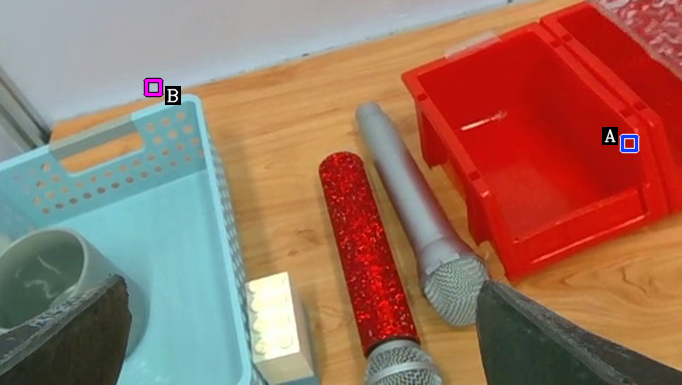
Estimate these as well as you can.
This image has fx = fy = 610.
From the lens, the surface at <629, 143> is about 17 inches away.
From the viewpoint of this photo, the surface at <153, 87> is 27 inches away.
